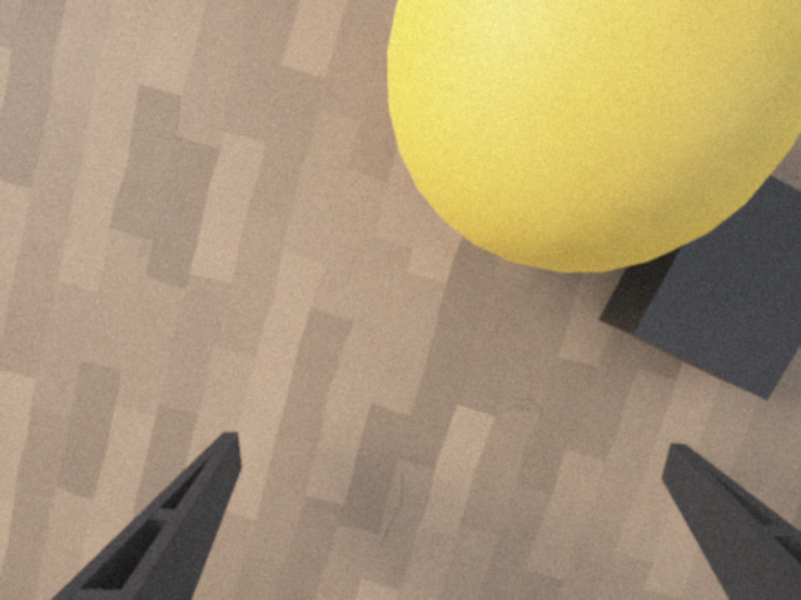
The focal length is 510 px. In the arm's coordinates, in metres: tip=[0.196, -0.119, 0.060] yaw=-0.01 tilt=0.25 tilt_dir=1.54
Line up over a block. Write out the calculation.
Block: at (724, 294)
Going straight down, the gripper lands at: (445, 427)
Offset right in the picture ≈ 0.047 m
Offset up in the picture ≈ 0.032 m
Picture right, in the arm's axes = (cos(yaw), sin(yaw)) = (cos(-0.01), sin(-0.01)) = (1.000, -0.010)
Picture up, in the arm's axes = (-sin(yaw), cos(yaw)) = (0.010, 1.000)
Move = offset right * picture right + offset up * picture up = 0.047 * (1.000, -0.010) + 0.032 * (0.010, 1.000) = (0.047, 0.032) m
Target = tip + move = (0.196, -0.119) + (0.047, 0.032) = (0.243, -0.087) m
Distance to move = sqrt(0.047^2 + 0.032^2) = 0.057 m
Lined up to begin with (within 0.02 m)? 0.057 >= 0.02, so no
